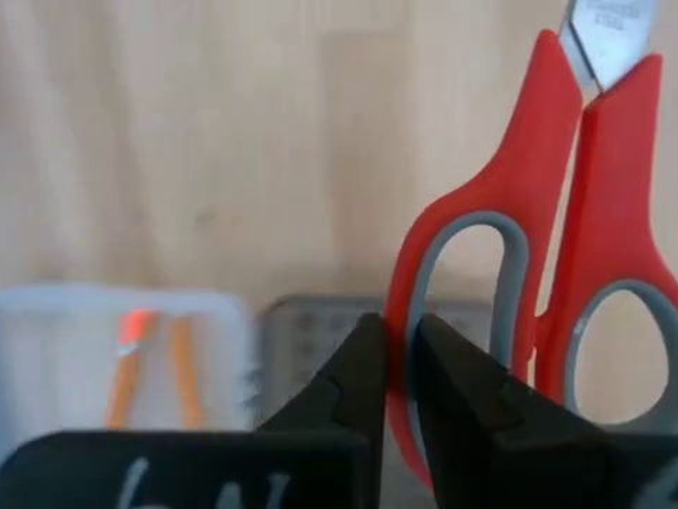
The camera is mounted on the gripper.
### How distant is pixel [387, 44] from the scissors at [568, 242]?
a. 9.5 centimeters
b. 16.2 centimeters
b

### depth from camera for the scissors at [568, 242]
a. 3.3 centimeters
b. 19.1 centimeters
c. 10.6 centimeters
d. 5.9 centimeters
c

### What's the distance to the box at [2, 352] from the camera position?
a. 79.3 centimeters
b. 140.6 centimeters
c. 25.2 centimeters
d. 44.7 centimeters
c

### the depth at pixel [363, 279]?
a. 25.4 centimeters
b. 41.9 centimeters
a

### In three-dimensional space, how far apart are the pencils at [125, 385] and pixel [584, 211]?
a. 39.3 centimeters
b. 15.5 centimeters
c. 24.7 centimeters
c

